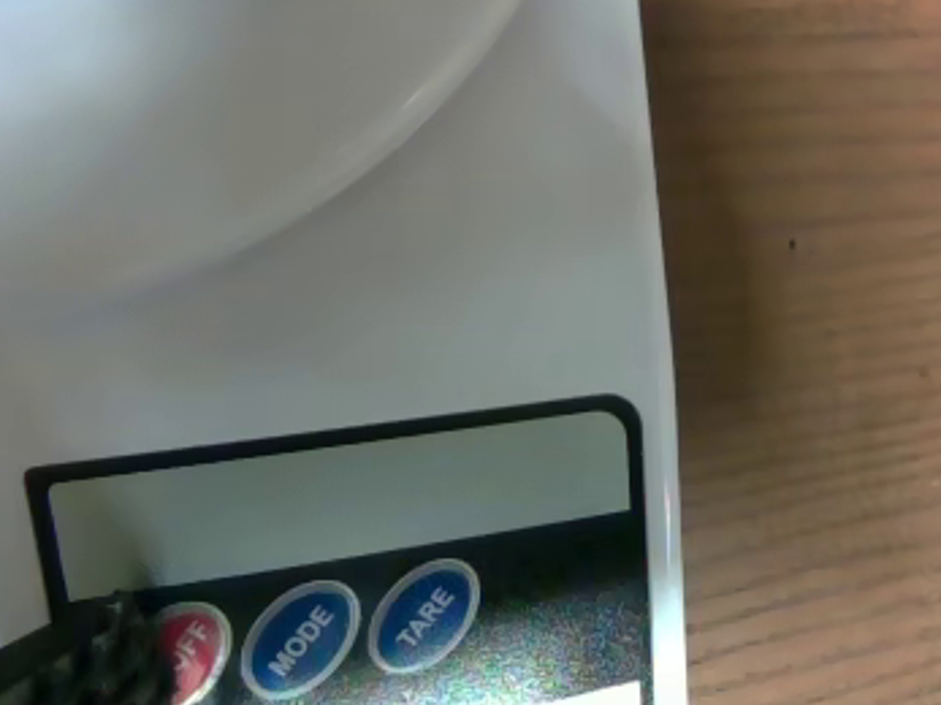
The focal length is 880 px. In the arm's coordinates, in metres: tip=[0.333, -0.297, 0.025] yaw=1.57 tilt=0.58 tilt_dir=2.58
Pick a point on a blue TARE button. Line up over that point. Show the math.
Blue TARE button: pixel (421, 616)
Spot straight below the gripper: (531, 627)
Offset right in the image ≈ -0.014 m
Offset up in the image ≈ 0.002 m
Image right, in the arm's axes = (cos(yaw), sin(yaw)) = (cos(1.57), sin(1.57)) = (0.001, 1.000)
Image up, in the arm's axes = (-sin(yaw), cos(yaw)) = (-1.000, 0.001)
Move = offset right × image right + offset up × image up = -0.014 × (0.001, 1.000) + 0.002 × (-1.000, 0.001) = (-0.002, -0.014) m
Goal = tip + move = (0.333, -0.297) + (-0.002, -0.014) = (0.331, -0.311) m
Length of the move = √((-0.002)² + (-0.014)²) = 0.014 m
Already lined up (within 0.02 m)? 0.014 < 0.02, so yes
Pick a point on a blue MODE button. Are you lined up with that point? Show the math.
Blue MODE button: pixel (305, 638)
Spot straight below the gripper: (531, 627)
Offset right in the image ≈ -0.027 m
Offset up in the image ≈ 0.001 m
Image right, in the arm's axes = (cos(yaw), sin(yaw)) = (cos(1.57), sin(1.57)) = (0.001, 1.000)
Image up, in the arm's axes = (-sin(yaw), cos(yaw)) = (-1.000, 0.001)
Move = offset right × image right + offset up × image up = -0.027 × (0.001, 1.000) + 0.001 × (-1.000, 0.001) = (-0.001, -0.027) m
Goal = tip + move = (0.333, -0.297) + (-0.001, -0.027) = (0.332, -0.324) m
Length of the move = √((-0.001)² + (-0.027)²) = 0.027 m
Lined up (within 0.02 m)? 0.027 ≥ 0.02, so no
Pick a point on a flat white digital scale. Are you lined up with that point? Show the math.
Flat white digital scale: pixel (516, 329)
Spot straight below the gripper: (531, 627)
Offset right in the image ≈ -0.004 m
Offset up in the image ≈ 0.037 m
Image right, in the arm's axes = (cos(yaw), sin(yaw)) = (cos(1.57), sin(1.57)) = (0.001, 1.000)
Image up, in the arm's axes = (-sin(yaw), cos(yaw)) = (-1.000, 0.001)
Move = offset right × image right + offset up × image up = -0.004 × (0.001, 1.000) + 0.037 × (-1.000, 0.001) = (-0.037, -0.004) m
Goal = tip + move = (0.333, -0.297) + (-0.037, -0.004) = (0.296, -0.301) m
Length of the move = √((-0.037)² + (-0.004)²) = 0.037 m
Lined up (within 0.02 m)? 0.037 ≥ 0.02, so no
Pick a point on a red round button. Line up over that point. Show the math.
Red round button: pixel (193, 652)
Spot straight below the gripper: (531, 627)
Offset right in the image ≈ -0.039 m
Offset up in the image ≈ 0.000 m
Image right, in the arm's axes = (cos(yaw), sin(yaw)) = (cos(1.57), sin(1.57)) = (0.001, 1.000)
Image up, in the arm's axes = (-sin(yaw), cos(yaw)) = (-1.000, 0.001)
Move = offset right × image right + offset up × image up = -0.039 × (0.001, 1.000) + 0.000 × (-1.000, 0.001) = (0.000, -0.039) m
Goal = tip + move = (0.333, -0.297) + (0.000, -0.039) = (0.333, -0.336) m
Length of the move = √(0.000² + (-0.039)²) = 0.039 m
Already lined up (within 0.02 m)? 0.039 ≥ 0.02, so no
